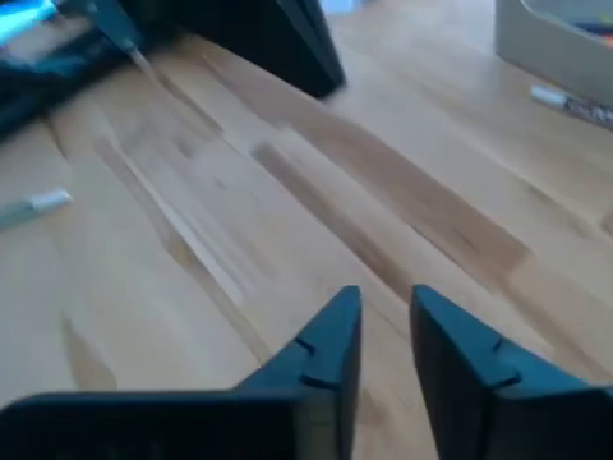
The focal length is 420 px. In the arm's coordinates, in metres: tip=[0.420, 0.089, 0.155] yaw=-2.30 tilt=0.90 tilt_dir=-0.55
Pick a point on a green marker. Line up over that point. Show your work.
Green marker: pixel (4, 216)
Spot straight below the gripper: (426, 394)
Gap right in the picture ≈ -0.370 m
Gap up in the picture ≈ 0.159 m
Picture right, in the arm's axes = (cos(yaw), sin(yaw)) = (cos(-2.30), sin(-2.30)) = (-0.666, -0.746)
Picture up, in the arm's axes = (-sin(yaw), cos(yaw)) = (0.746, -0.666)
Move = gap right * picture right + gap up * picture up = -0.370 * (-0.666, -0.746) + 0.159 * (0.746, -0.666) = (0.365, 0.170) m
Target = tip + move = (0.420, 0.089) + (0.365, 0.170) = (0.785, 0.259) m
Length of the move = sqrt(0.365^2 + 0.170^2) = 0.403 m
Lined up to begin with (within 0.02 m)? 0.403 >= 0.02, so no
